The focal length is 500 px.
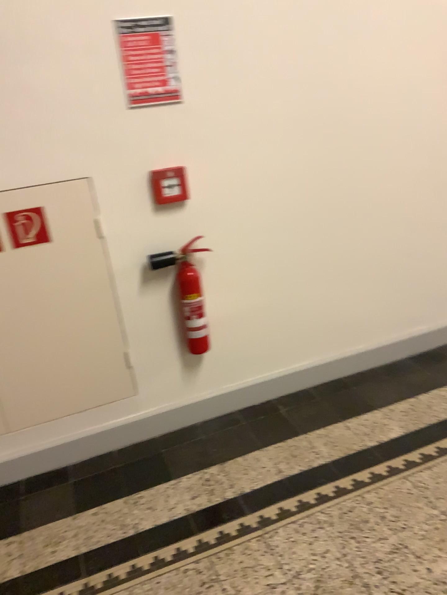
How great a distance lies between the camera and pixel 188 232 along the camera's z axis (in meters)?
2.14

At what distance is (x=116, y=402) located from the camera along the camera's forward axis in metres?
2.26

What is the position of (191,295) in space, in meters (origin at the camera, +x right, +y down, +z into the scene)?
(-0.14, 0.02, 2.14)

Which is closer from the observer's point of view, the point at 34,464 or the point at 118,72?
the point at 118,72

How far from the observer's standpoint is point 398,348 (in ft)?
8.88

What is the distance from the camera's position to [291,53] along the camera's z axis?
204 cm

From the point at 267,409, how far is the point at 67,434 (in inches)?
37.1

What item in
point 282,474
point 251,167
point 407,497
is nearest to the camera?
point 407,497

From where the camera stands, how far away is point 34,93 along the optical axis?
5.81ft

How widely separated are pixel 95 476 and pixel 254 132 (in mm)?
1609

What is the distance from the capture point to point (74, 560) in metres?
1.73

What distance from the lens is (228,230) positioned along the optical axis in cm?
219

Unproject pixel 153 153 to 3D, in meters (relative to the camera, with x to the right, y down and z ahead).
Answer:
(-0.27, -0.55, 1.98)

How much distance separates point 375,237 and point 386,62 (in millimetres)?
788

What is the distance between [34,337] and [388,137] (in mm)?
1808

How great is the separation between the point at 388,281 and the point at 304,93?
1.05 m

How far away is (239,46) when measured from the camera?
6.44 feet

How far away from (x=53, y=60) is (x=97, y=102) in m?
0.20

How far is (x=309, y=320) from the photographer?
2484 mm

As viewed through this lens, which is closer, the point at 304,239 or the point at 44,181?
the point at 44,181

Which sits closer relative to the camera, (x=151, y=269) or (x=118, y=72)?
(x=118, y=72)

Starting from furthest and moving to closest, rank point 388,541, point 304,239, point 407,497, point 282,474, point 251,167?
point 304,239 > point 251,167 > point 282,474 > point 407,497 > point 388,541

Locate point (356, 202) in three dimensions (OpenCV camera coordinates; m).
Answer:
(0.63, -0.42, 2.36)
